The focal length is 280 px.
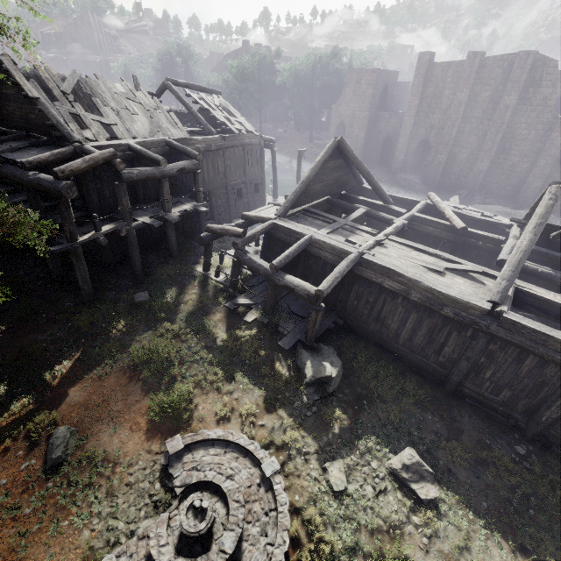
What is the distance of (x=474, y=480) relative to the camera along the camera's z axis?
8.01 m

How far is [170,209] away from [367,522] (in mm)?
14685

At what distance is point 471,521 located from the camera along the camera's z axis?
7262 mm

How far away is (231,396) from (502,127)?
35.5 metres

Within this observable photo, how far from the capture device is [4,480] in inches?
281

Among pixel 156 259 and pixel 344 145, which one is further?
pixel 156 259

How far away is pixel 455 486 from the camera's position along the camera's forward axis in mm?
7773

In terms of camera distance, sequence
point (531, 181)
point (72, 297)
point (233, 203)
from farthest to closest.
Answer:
point (531, 181) → point (233, 203) → point (72, 297)

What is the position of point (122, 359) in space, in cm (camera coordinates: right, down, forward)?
(-583, 292, 1033)

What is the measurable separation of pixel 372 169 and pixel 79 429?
4079 centimetres

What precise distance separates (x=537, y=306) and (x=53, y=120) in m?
20.7

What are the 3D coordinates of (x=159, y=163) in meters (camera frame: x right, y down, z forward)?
(-5.78, -5.61, 13.45)

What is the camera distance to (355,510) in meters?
7.24

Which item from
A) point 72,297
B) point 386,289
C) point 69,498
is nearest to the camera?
point 69,498

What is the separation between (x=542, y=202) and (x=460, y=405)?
302 inches

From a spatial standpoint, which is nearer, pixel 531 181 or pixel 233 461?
pixel 233 461

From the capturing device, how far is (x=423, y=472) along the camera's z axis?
779 centimetres

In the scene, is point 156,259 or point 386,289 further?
point 156,259

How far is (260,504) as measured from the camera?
6.84 m

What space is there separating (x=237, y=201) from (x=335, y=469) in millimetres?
19311

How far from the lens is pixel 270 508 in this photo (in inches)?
267

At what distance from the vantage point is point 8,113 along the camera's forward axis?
47.2 ft

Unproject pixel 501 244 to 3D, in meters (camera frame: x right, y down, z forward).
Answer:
(10.46, -1.72, 13.25)
